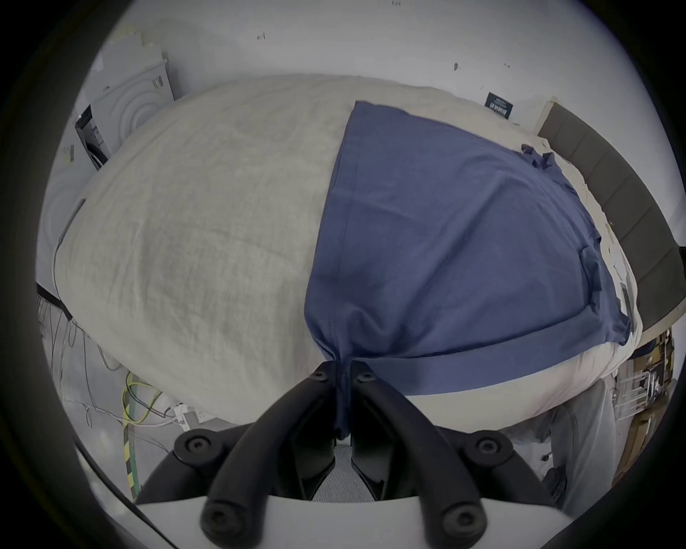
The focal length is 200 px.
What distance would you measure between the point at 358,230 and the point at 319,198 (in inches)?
2.04

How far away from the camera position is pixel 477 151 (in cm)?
28.4

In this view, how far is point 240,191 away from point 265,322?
0.147 m

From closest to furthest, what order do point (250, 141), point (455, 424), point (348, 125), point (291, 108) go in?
point (455, 424), point (250, 141), point (348, 125), point (291, 108)

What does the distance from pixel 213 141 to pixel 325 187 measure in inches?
9.96

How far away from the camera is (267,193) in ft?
0.616

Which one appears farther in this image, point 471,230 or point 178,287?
point 471,230

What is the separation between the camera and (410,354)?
13.8 centimetres

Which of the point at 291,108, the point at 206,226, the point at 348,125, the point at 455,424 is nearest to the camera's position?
the point at 455,424

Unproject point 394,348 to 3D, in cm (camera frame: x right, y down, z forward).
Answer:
(3.6, 5.3, 13.6)

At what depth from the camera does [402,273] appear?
158mm

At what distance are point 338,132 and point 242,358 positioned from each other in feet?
1.017

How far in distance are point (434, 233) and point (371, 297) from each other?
3.58 inches

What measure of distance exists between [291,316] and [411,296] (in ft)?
0.296

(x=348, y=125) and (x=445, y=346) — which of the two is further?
(x=348, y=125)

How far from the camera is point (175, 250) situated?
0.154m

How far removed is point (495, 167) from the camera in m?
0.260

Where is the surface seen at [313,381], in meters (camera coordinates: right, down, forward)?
(-0.014, 0.048, 0.084)

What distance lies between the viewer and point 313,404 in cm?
6.8

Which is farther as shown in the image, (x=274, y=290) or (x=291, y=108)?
(x=291, y=108)

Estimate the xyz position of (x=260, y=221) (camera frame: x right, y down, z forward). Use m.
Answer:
(-0.076, -0.049, 0.171)

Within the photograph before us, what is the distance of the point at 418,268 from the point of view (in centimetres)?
16.0

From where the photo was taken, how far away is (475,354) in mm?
139
